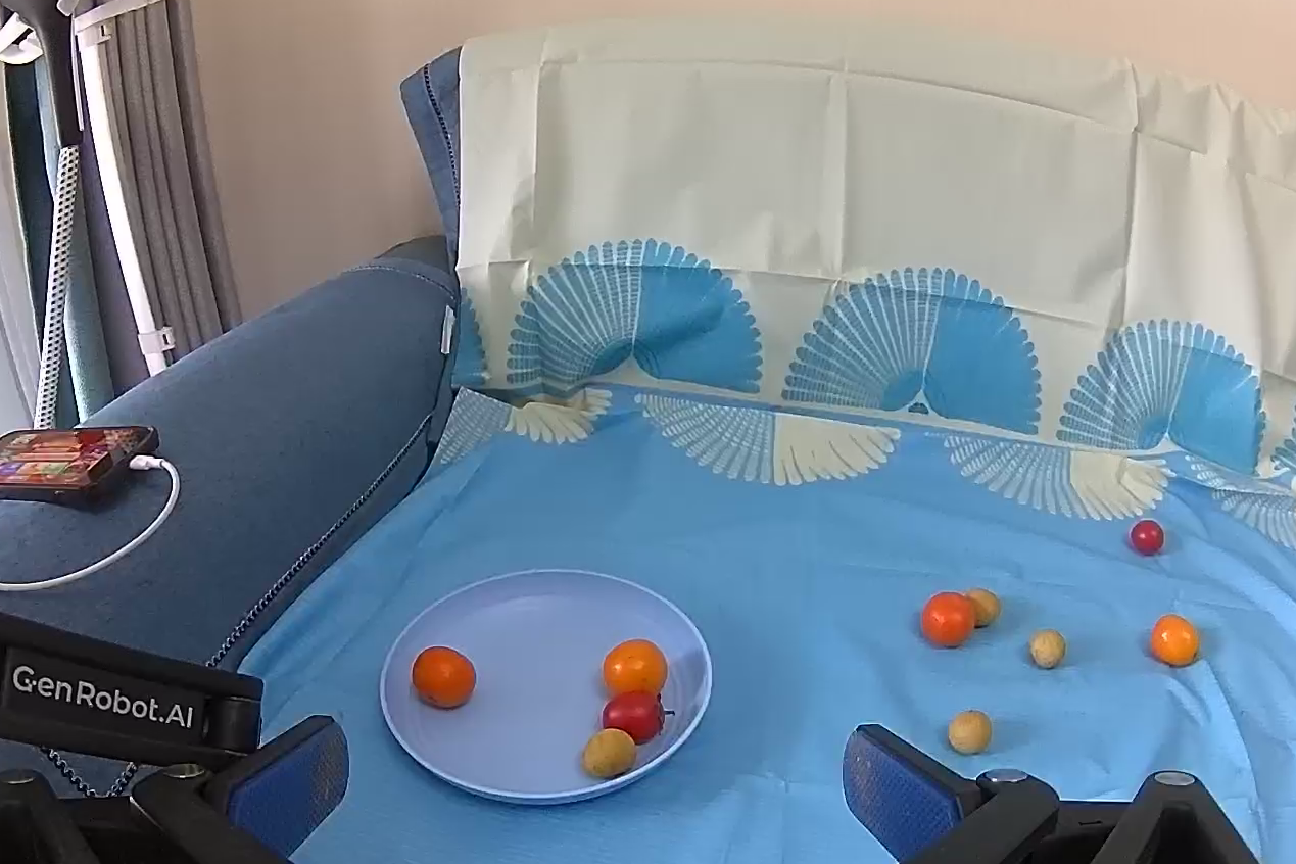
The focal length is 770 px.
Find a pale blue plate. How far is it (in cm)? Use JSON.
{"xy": [539, 634], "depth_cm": 48.9}
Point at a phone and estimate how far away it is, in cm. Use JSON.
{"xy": [68, 468], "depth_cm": 37.3}
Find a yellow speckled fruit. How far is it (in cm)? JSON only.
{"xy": [970, 730], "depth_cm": 38.6}
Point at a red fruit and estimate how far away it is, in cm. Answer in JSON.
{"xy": [635, 712], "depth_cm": 40.9}
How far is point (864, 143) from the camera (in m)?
0.62
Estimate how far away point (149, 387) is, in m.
0.50
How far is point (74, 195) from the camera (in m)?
0.63
